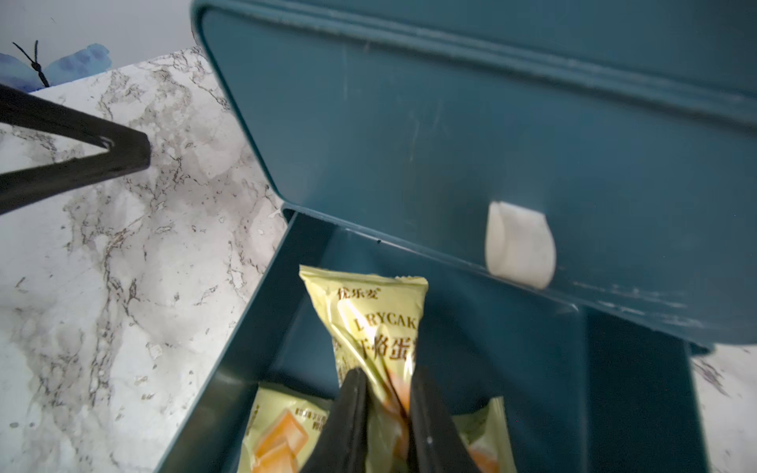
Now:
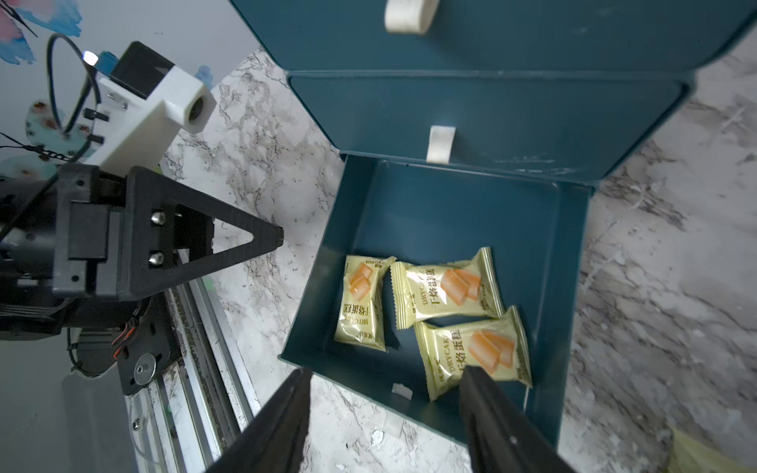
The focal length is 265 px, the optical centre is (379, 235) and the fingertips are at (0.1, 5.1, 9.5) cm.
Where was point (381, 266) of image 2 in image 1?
[323, 426]
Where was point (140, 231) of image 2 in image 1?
out of view
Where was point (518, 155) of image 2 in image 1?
[625, 284]
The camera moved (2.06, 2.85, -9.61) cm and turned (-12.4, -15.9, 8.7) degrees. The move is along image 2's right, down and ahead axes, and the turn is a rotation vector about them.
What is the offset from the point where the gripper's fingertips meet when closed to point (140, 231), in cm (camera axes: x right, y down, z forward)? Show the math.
Same point in image 1: out of view, so can't triangulate
Depth ≈ 13.1 cm
Right of the camera = (x − centre x) × depth / focal length = (140 − 379) × 13.1 / 265 = -11.8 cm
Down from the camera = (y − centre y) × depth / focal length = (231 − 235) × 13.1 / 265 = -0.2 cm
From the fingertips = (right, down, depth) − fingertips = (-11.8, -0.2, 13.1) − (0.1, 5.1, 9.5) = (-11.9, -5.3, 3.6) cm
Would the fingertips close on that exact spot? no
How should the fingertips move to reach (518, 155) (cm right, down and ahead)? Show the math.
Same point in image 1: (625, 284)
Lens distortion: small
Corrected for the turn = (625, 284) rotated by (12.4, 15.9, -8.7) degrees = (817, 174)
Disparity in x = 817 − 518 = 299 px
Pixels from centre = 817 − 379 = 438 px
Depth = (focal length × move right − pixels from centre × move ahead) / disparity = (265 × 2.06 − 438 × (-9.61)) / 299 = (545.9 − (-4209.18)) / 299 = 4755.08 / 299 = 15.9 cm
Right of the camera ≈ 8.3 cm
Down from the camera ≈ -4.5 cm
From the fingertips = (right, down, depth) − fingertips = (8.3, -4.5, 15.9) − (0.1, 5.1, 9.5) = (8.2, -9.6, 6.4) cm
Would the fingertips close on that exact spot? no
